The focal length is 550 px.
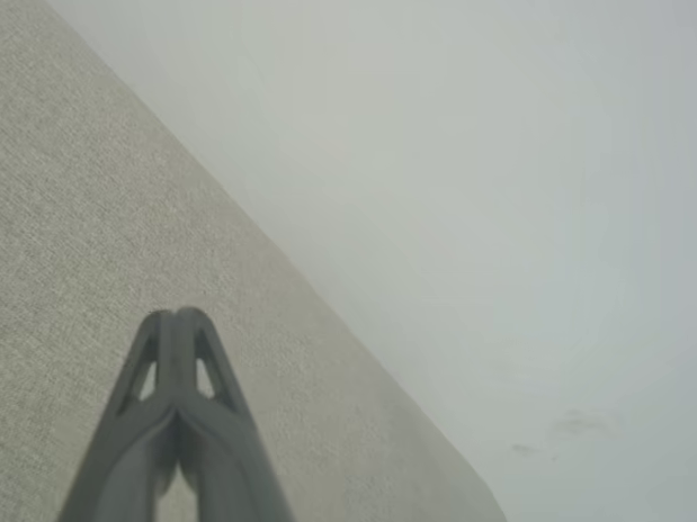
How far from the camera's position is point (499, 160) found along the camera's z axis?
66.7 centimetres

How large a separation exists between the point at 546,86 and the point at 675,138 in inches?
6.20

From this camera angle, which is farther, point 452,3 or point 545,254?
point 545,254

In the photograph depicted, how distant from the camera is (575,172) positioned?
687 mm

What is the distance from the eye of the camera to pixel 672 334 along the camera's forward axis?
85.3 cm

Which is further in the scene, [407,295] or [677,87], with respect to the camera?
[407,295]

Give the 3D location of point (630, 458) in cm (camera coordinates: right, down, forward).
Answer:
(45.2, 32.6, 102.2)

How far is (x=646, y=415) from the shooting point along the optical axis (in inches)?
37.75

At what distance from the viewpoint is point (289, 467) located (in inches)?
12.02

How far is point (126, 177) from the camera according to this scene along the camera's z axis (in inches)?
12.25

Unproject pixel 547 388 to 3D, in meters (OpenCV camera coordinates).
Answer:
(0.287, 0.191, 0.908)

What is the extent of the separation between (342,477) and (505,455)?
726mm

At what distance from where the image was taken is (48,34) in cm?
32.6

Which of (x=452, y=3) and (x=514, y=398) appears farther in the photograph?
(x=514, y=398)

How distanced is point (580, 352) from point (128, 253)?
0.74m

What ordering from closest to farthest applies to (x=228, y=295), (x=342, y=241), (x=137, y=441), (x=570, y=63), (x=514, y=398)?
(x=137, y=441), (x=228, y=295), (x=570, y=63), (x=342, y=241), (x=514, y=398)

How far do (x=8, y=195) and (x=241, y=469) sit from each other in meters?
0.21

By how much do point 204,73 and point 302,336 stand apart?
0.32m

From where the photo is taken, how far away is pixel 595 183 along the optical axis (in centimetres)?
69.6

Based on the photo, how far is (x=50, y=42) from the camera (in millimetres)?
320

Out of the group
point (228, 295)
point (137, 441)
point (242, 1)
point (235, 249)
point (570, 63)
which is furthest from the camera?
point (570, 63)

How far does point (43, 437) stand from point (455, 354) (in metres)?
0.72

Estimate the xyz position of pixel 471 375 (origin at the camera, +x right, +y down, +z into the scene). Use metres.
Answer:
(0.174, 0.169, 0.878)
